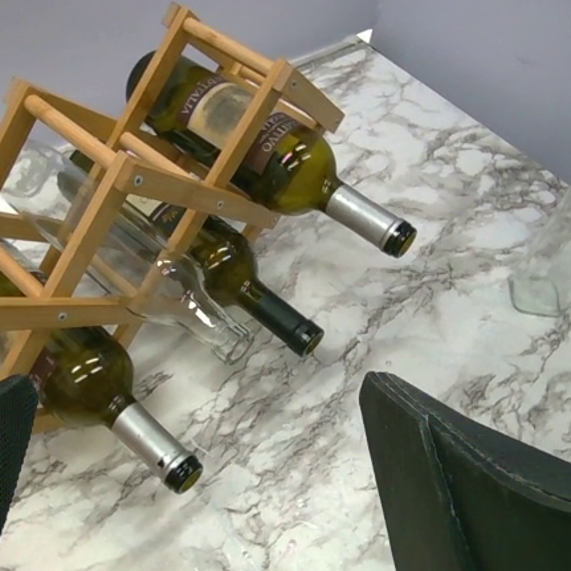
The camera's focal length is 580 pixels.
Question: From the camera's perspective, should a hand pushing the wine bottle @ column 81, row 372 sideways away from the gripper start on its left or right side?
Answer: right

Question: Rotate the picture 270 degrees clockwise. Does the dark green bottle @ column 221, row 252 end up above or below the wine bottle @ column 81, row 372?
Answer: above

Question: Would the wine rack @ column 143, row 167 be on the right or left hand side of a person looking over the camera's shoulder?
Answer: left

